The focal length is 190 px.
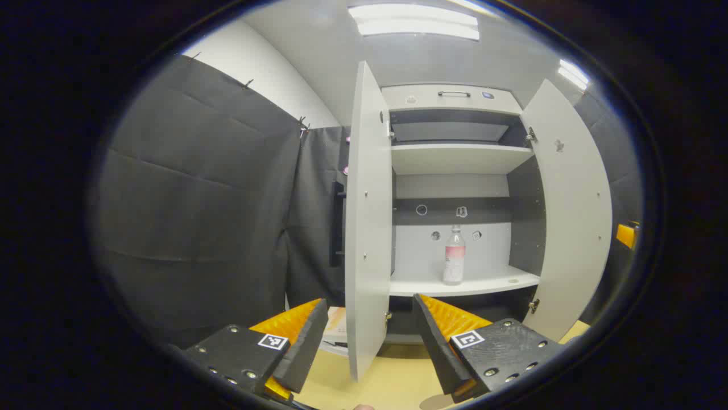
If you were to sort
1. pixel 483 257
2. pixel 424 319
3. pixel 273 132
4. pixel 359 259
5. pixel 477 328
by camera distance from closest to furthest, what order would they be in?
1. pixel 477 328
2. pixel 424 319
3. pixel 359 259
4. pixel 483 257
5. pixel 273 132

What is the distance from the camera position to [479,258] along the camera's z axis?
2.093 feet

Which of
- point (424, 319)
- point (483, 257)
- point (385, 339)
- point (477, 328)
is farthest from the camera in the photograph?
point (483, 257)

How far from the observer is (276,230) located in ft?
3.245

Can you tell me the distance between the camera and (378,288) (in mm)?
315

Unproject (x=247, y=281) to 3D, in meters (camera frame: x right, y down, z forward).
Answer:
(-0.620, 0.439, 0.738)

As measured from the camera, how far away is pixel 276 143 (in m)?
1.029

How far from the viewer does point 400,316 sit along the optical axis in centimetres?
57.8

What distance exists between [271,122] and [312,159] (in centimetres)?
43.4

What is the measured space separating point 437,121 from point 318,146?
0.882 meters

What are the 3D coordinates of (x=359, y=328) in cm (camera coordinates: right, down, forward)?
(-0.8, 19.8, 21.1)

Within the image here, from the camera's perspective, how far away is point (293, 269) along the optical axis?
105.2cm

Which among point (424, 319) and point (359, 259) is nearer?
point (424, 319)

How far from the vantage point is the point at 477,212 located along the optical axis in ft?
2.188

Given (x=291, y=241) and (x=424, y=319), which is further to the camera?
(x=291, y=241)

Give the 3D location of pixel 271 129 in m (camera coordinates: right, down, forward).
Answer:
(-0.618, -0.588, 0.981)

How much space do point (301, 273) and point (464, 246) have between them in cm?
96.4

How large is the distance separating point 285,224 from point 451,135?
1076 mm

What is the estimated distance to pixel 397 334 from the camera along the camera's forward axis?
1.474 feet

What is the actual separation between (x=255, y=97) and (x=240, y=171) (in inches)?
24.25

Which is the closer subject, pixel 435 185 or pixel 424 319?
pixel 424 319

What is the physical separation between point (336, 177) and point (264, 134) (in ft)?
1.903

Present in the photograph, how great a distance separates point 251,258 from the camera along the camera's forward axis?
2.609 ft
